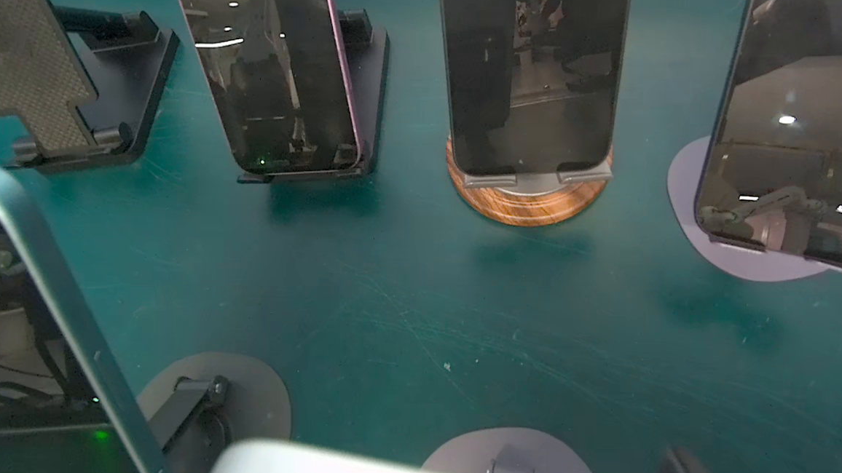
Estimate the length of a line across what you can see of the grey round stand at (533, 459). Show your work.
Physical span ≈ 6.0 cm
Opposite edges: (445, 443), (590, 470)
Apparent span = sqrt((590 - 445)^2 + (470 - 443)^2) = 147 px
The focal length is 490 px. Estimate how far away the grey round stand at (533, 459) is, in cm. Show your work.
Depth = focal length * physical span / apparent span = 490 * 6.0 / 147 = 20.0 cm
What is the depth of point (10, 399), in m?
0.117
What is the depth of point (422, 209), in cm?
27.1
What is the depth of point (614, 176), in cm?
26.9
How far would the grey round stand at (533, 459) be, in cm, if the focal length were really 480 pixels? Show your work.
Depth = focal length * physical span / apparent span = 480 * 6.0 / 147 = 19.6 cm
